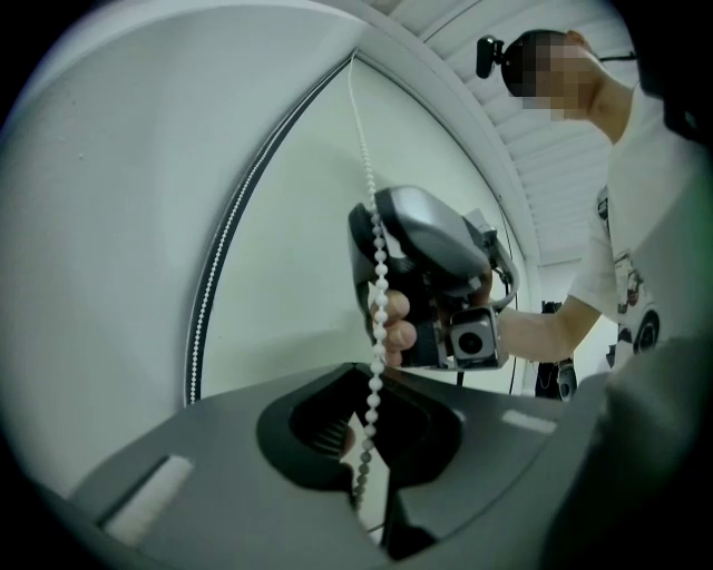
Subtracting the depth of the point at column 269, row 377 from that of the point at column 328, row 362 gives 4 centimetres.
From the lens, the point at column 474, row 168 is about 93 centimetres away.
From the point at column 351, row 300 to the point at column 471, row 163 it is 147 centimetres.
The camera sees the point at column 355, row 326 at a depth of 22 centimetres.
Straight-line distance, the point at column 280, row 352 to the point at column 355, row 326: 10 centimetres.
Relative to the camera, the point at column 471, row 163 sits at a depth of 94 centimetres.
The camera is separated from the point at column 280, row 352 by 17 centimetres.
